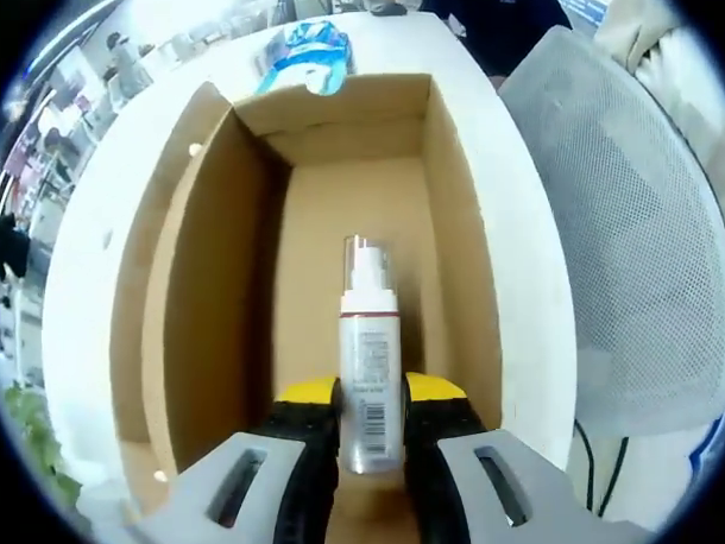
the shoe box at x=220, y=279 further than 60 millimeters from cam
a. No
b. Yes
b
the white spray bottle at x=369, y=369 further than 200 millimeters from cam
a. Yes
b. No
b
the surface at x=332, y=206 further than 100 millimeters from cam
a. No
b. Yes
b
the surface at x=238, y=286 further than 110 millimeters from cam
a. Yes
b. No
a
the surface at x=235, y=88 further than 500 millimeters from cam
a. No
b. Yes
a
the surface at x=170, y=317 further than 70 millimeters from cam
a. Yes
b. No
a
